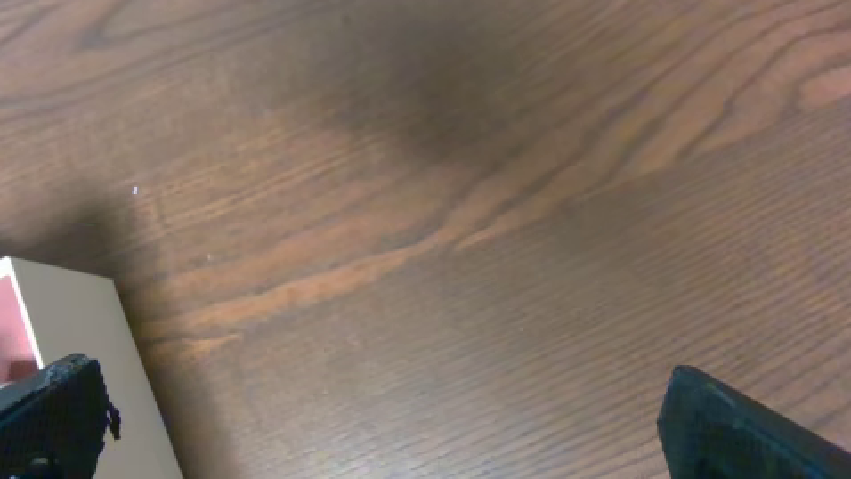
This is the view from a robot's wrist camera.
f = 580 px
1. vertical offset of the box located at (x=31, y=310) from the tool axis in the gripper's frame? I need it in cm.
It's 9.4 cm down in the gripper's frame.
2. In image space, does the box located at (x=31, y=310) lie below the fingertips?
No.
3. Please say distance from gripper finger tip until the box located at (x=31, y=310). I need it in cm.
Close to 24.9 cm.
